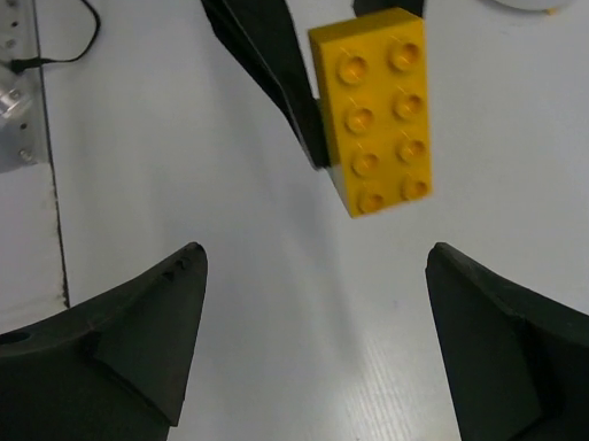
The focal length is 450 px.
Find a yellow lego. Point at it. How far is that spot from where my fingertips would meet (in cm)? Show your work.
Where the fingertips would meet: pixel (316, 256), depth ≈ 14.9 cm
Yellow lego: pixel (369, 56), depth ≈ 13.0 cm
Ahead = object depth − fingertip depth = 13.0 − 14.9 = -1.9 cm
Right of the fingertips ≈ 1.5 cm
Down from the fingertips ≈ -6.0 cm
Total distance = √(ahead² + right² + down²) = √((-1.9)² + 1.5² + (-6.0)²) = 6.5 cm
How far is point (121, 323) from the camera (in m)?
0.086
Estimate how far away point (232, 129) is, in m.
0.423
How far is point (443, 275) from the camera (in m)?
0.129
